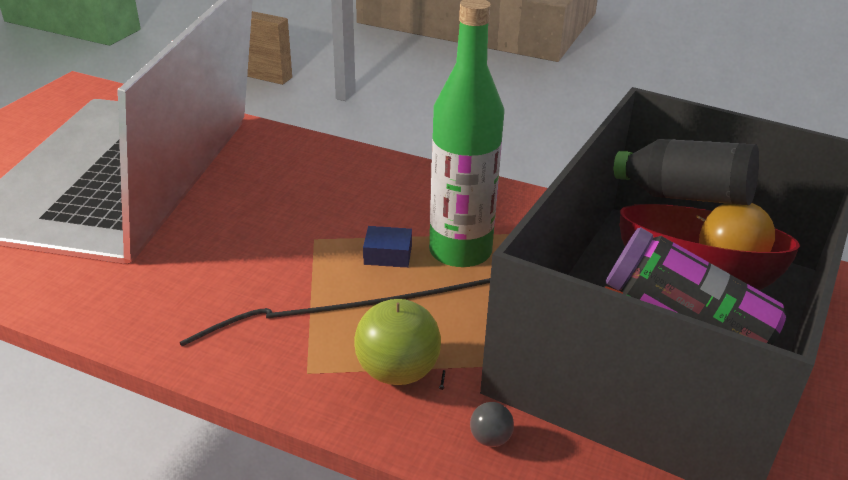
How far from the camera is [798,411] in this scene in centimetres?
79.4

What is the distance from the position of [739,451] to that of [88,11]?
303.2 centimetres

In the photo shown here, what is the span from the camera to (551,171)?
2480mm

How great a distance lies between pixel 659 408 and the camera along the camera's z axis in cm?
69.9

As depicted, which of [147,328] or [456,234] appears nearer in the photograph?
[147,328]

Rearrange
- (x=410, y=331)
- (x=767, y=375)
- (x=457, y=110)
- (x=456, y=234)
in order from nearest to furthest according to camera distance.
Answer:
(x=767, y=375), (x=410, y=331), (x=457, y=110), (x=456, y=234)

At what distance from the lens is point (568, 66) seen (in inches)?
121.66

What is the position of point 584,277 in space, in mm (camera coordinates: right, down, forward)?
(184, 43, 949)

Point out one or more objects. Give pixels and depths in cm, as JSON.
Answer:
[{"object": "block", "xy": [387, 246], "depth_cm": 95.1}, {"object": "bottle", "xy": [466, 149], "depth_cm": 87.0}]

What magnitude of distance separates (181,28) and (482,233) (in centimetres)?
271.0

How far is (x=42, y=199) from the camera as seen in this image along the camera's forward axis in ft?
3.403

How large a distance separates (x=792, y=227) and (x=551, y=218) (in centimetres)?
33.5

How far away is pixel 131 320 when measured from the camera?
87.8 centimetres

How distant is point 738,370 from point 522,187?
1.674 ft

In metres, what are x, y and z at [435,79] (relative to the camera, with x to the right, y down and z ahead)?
(0.041, -0.578, 2.975)

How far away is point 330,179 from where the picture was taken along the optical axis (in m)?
1.112

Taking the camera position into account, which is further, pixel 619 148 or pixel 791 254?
pixel 619 148

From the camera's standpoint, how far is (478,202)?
0.913 m
